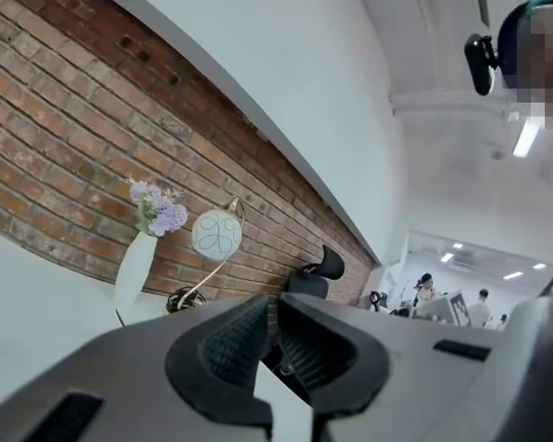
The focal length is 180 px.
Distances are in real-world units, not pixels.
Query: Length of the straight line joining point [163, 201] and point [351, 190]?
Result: approx. 989 mm
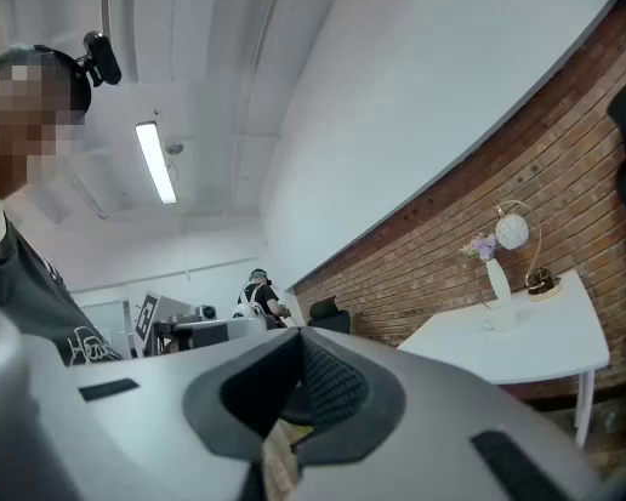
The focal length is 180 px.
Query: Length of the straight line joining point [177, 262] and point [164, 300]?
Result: approx. 3160 mm
